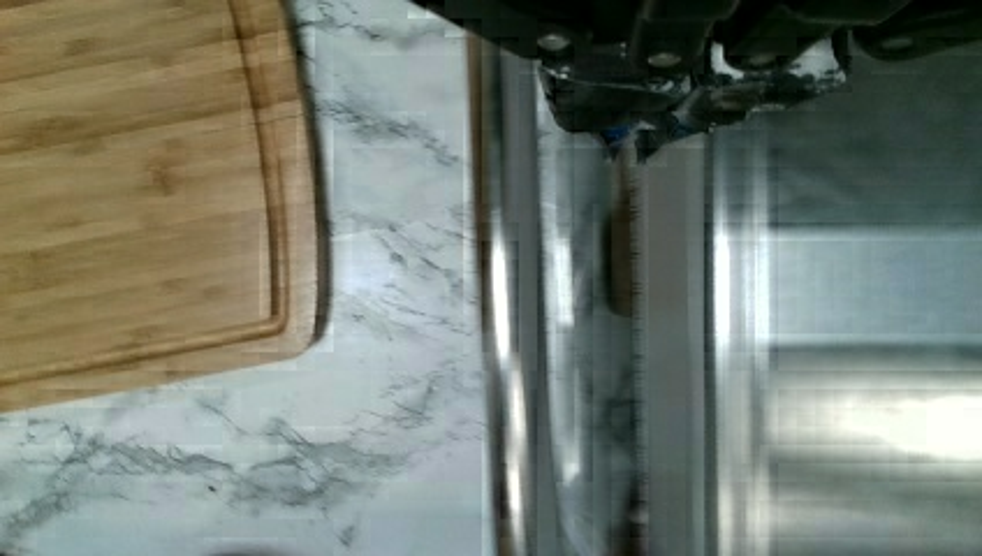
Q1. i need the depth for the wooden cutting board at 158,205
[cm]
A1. 37.8 centimetres

